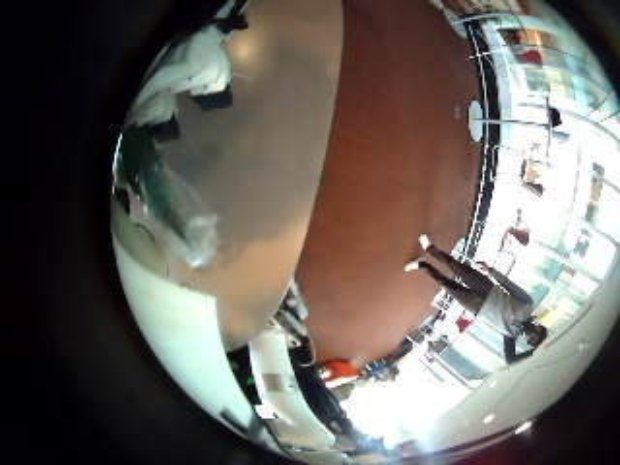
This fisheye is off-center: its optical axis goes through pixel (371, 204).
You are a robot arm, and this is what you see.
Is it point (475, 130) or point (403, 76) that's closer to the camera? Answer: Point (403, 76)
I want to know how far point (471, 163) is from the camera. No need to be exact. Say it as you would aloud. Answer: One hundred ninety-two centimetres
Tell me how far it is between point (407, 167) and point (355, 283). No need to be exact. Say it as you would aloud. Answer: One hundred twenty-five centimetres
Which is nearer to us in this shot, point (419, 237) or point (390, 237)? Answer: Point (390, 237)
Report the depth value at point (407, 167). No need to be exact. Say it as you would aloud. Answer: One hundred twenty-seven centimetres
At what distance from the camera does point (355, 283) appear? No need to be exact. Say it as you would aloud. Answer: One hundred thirty-seven centimetres
